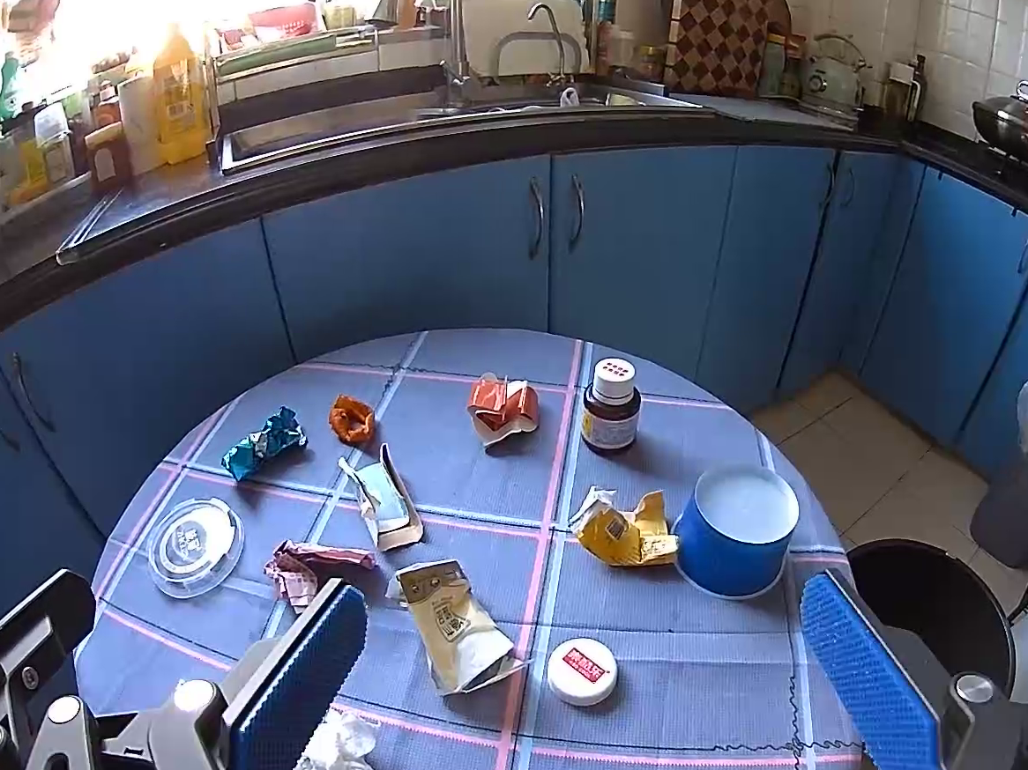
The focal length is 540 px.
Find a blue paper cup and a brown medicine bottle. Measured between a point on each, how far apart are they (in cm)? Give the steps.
Blue paper cup: at (735, 530), depth ≈ 31.2 cm
Brown medicine bottle: at (610, 407), depth ≈ 40.1 cm
Difference in the image plane ≈ 10.4 cm
Depth difference = 40.1 − 31.2 = 8.9 cm
Straight-line distance = √(difference in the image plane² + depth difference²) = √(10.4² + 8.9²) = 13.7 cm
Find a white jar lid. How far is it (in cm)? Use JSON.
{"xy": [581, 671], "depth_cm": 28.0}
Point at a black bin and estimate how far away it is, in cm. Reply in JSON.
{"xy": [927, 610], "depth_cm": 46.3}
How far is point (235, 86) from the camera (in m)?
0.708
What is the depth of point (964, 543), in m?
1.101
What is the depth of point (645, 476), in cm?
41.3
